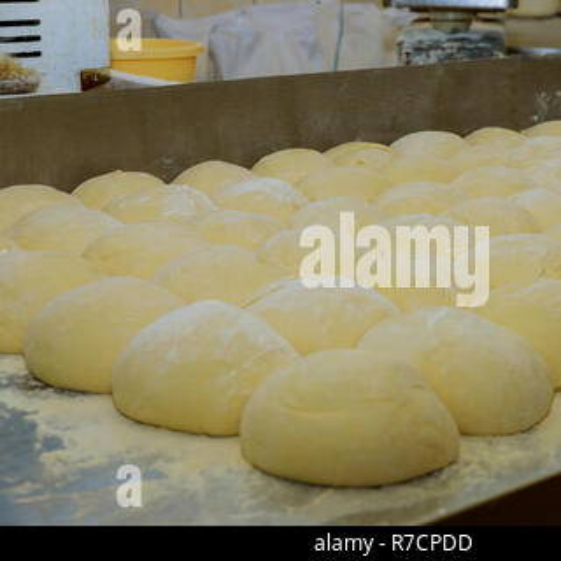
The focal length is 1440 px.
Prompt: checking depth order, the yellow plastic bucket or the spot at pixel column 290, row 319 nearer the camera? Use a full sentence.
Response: When the yellow plastic bucket and the spot at pixel column 290, row 319 are compared by distance to the camera, the closer is the spot at pixel column 290, row 319.

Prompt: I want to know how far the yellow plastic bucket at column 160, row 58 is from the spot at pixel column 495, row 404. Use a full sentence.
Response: As the crow flies, the yellow plastic bucket at column 160, row 58 to the spot at pixel column 495, row 404 is 2.00 m.

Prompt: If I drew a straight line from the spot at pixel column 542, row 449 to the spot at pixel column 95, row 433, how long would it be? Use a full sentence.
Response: The spot at pixel column 542, row 449 and the spot at pixel column 95, row 433 are 0.72 m apart.

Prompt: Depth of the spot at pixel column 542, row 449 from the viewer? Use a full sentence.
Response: The spot at pixel column 542, row 449 appears at a camera distance of 2.29 m.

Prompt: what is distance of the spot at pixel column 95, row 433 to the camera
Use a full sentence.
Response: In camera coordinates, the spot at pixel column 95, row 433 has a depth of 2.32 m.

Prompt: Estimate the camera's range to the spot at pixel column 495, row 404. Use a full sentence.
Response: The scene depth at the spot at pixel column 495, row 404 is 2.32 m.

